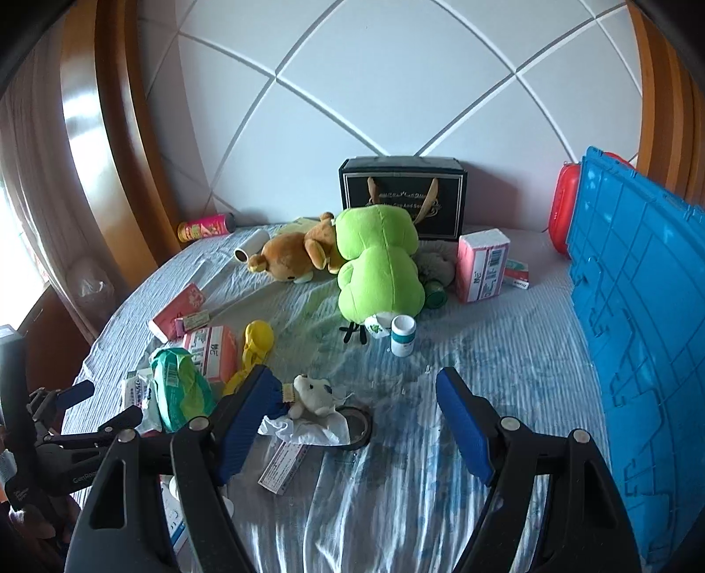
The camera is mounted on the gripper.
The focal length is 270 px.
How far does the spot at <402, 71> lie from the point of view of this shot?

The depth is 45.9 cm.

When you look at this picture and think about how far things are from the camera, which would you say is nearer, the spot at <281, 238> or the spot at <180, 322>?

It's the spot at <180, 322>.

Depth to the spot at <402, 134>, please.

Depth: 57.4 cm.

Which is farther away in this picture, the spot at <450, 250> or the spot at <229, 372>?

It's the spot at <450, 250>.

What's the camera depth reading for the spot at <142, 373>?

Maybe 34.4 cm.

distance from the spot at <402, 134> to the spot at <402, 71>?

Just about 17.1 cm.

